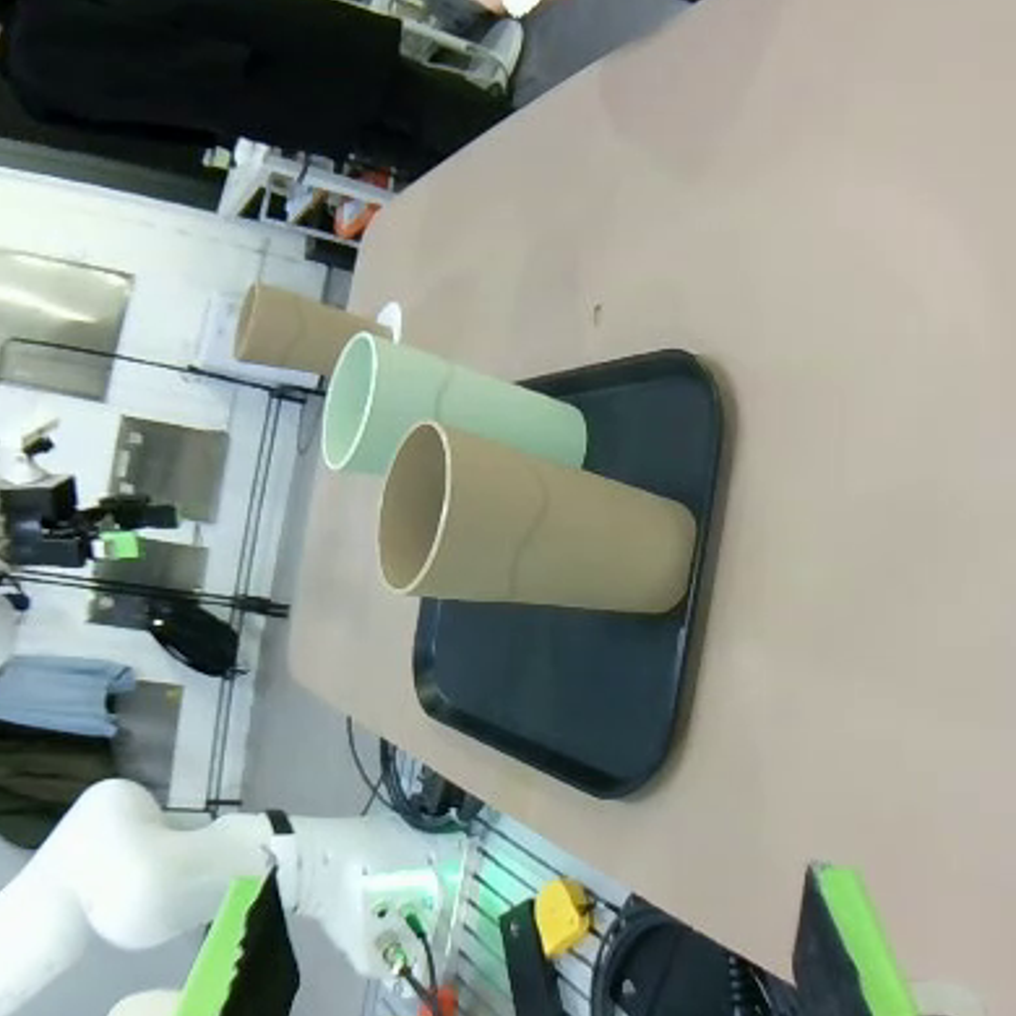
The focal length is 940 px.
the tan cup at x=483, y=519 real width:
69 mm
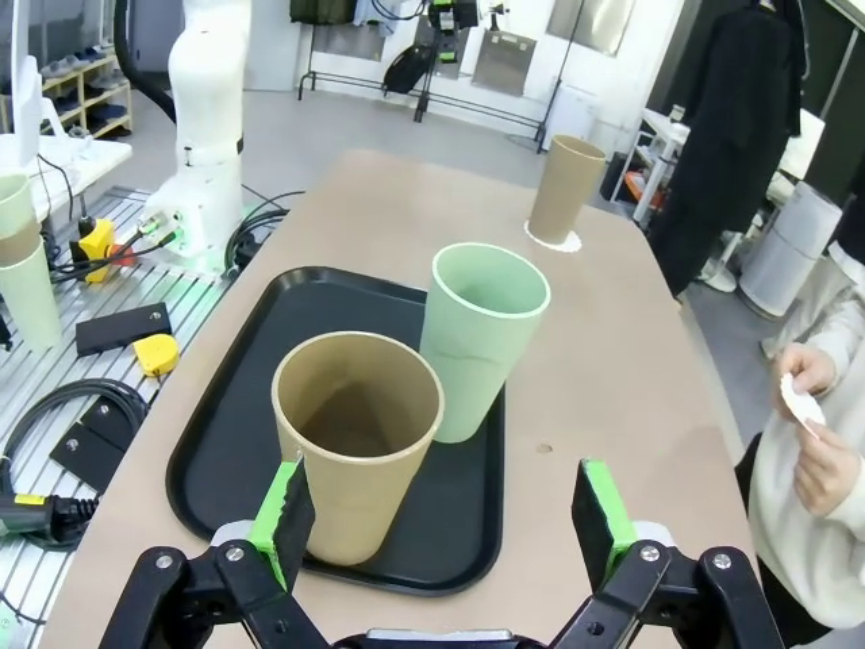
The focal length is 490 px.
the mint green cup at x=488, y=327 real width:
73 mm
